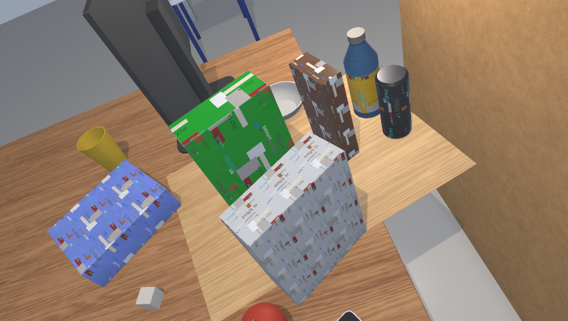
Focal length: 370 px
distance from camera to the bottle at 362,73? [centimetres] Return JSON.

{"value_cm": 65}

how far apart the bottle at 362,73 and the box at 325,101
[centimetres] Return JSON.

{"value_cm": 13}

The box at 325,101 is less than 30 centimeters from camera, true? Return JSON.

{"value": false}

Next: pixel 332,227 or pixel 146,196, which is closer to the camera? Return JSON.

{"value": "pixel 332,227"}

